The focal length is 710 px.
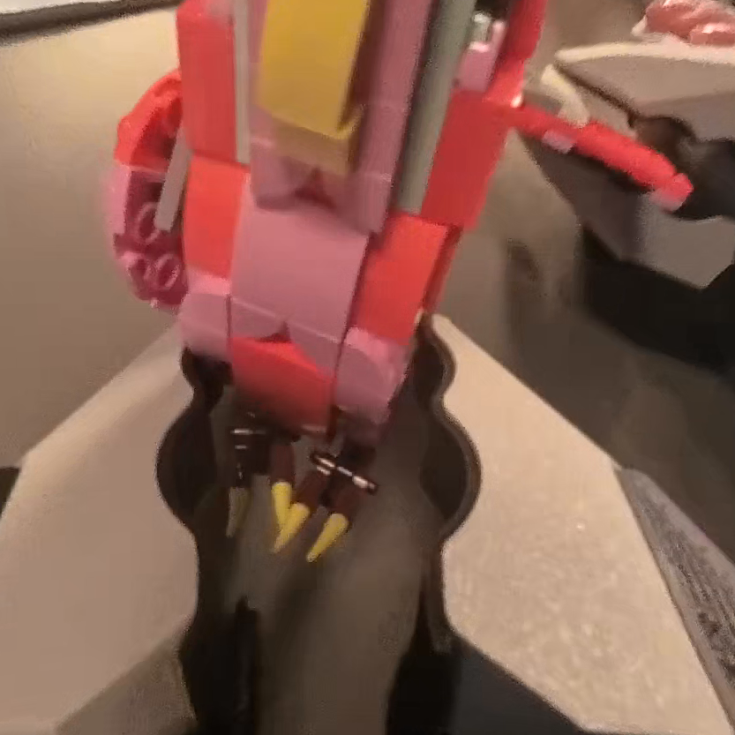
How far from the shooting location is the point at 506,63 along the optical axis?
79 millimetres

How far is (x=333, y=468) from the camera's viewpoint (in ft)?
0.446

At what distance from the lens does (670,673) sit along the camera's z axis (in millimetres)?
70

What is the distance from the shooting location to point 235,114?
0.081 meters

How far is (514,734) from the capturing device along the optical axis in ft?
0.222

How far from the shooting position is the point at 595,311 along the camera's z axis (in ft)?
0.981

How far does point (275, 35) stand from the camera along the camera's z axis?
0.067 m

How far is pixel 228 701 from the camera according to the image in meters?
0.144

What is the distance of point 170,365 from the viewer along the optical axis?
0.112 m
